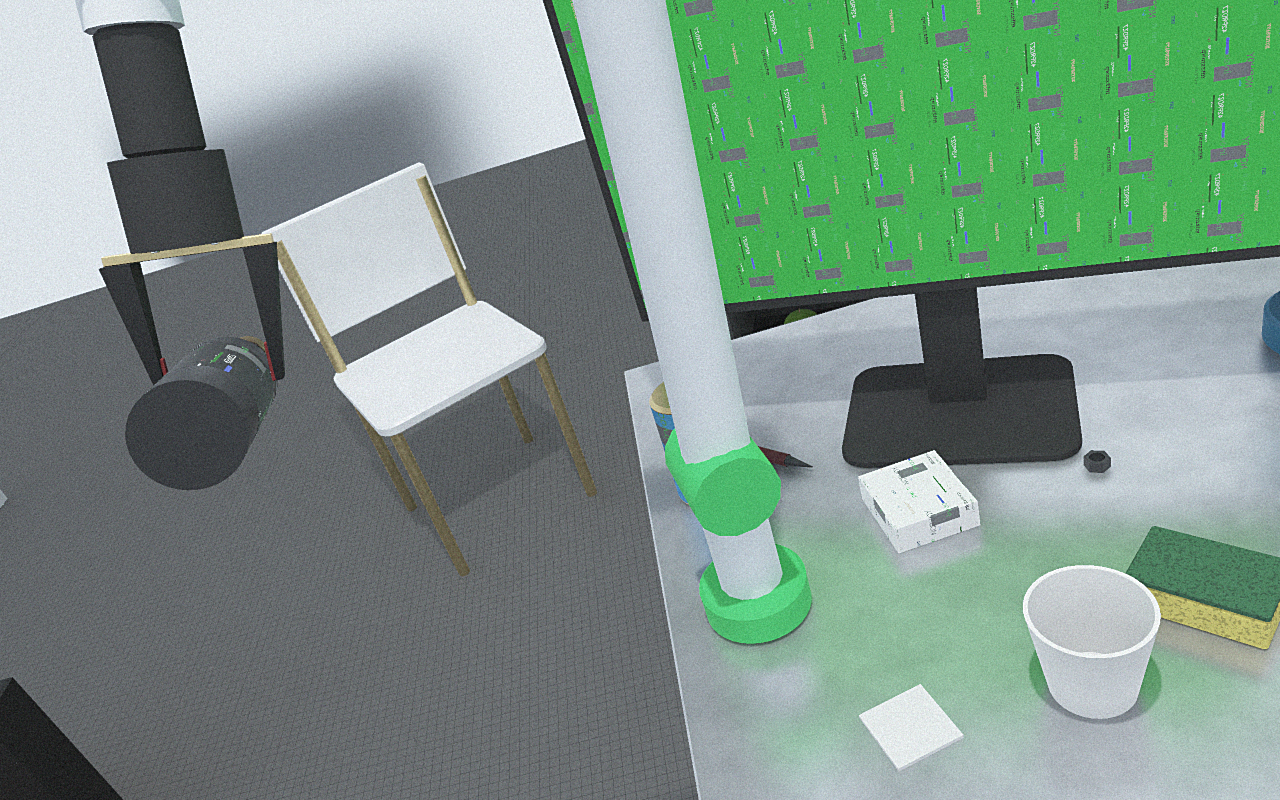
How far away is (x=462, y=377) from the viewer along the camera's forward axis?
221.5cm

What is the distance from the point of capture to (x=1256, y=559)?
68.8cm

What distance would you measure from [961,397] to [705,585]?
1.141ft

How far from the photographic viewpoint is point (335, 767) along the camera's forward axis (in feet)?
6.410

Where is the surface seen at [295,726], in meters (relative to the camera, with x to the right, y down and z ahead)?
(-0.746, 0.707, 2.082)

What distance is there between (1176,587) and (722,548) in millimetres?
327

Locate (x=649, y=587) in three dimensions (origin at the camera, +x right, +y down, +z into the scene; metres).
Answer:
(0.021, 0.418, 2.143)

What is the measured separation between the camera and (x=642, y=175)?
602 mm

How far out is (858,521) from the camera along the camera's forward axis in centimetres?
88.2

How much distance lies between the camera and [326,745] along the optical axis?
6.598ft

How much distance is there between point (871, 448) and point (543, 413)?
2.020 m

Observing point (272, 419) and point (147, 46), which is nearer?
point (147, 46)

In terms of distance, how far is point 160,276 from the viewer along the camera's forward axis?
521.8cm

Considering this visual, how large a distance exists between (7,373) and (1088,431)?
5.016 metres

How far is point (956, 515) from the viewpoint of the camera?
0.824 m

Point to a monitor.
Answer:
(963, 175)

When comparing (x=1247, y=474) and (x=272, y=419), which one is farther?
(x=272, y=419)

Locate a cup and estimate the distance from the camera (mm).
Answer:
(1092,626), 687 mm

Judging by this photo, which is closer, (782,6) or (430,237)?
(782,6)
